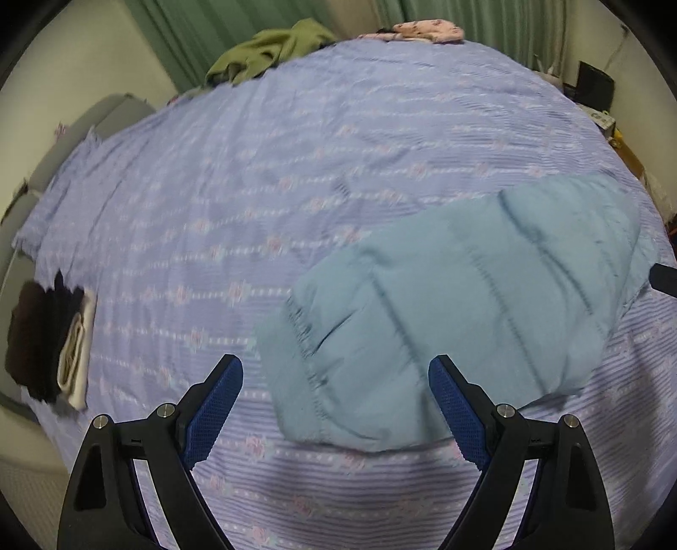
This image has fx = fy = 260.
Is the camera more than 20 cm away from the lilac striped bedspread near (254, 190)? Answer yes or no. Yes
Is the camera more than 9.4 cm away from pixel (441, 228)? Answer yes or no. Yes
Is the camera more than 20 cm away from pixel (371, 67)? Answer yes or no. Yes
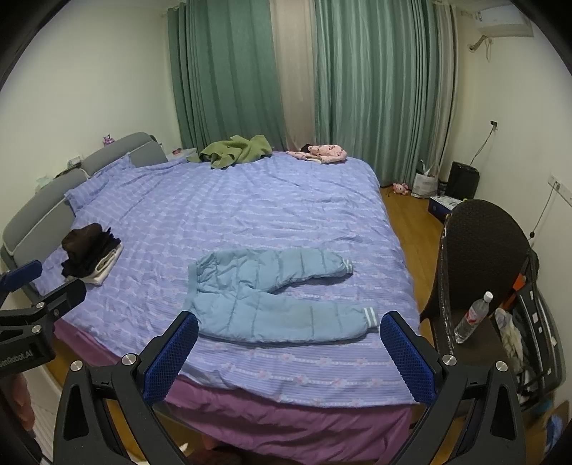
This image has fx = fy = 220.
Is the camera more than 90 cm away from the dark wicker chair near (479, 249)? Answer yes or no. No
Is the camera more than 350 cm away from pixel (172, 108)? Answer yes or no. No
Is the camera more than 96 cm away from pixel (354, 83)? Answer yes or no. Yes
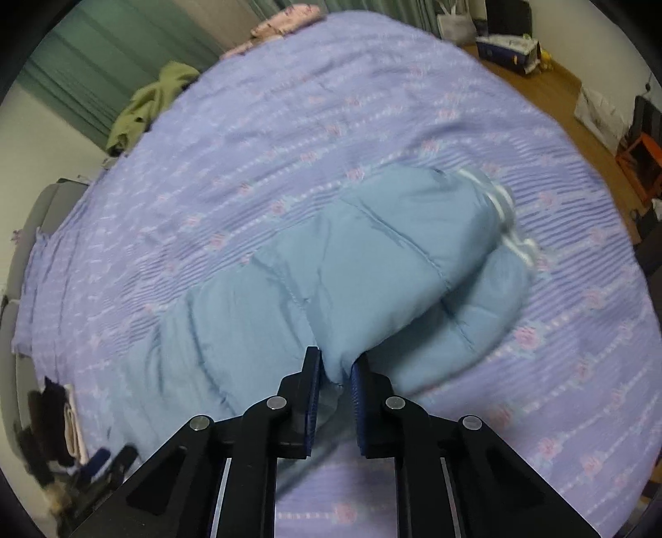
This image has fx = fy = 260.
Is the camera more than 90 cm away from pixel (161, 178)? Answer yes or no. No
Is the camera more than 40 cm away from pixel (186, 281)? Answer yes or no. No
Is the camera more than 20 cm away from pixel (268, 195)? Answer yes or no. Yes
